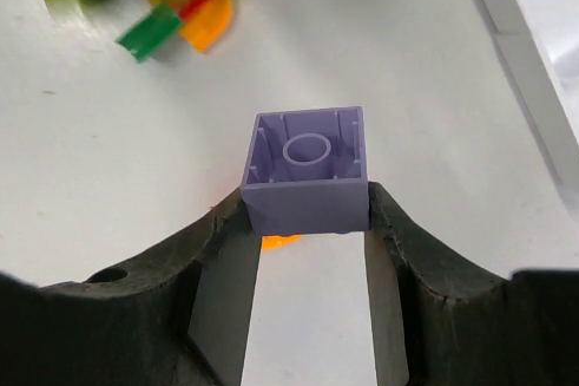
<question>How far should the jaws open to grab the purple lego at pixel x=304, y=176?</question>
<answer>I'd put it at 0.032 metres.</answer>
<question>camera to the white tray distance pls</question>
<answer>0.296 metres or so.</answer>
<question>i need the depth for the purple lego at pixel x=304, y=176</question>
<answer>0.120 metres or so.</answer>
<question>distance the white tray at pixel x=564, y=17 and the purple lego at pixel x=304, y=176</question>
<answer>0.252 metres or so.</answer>
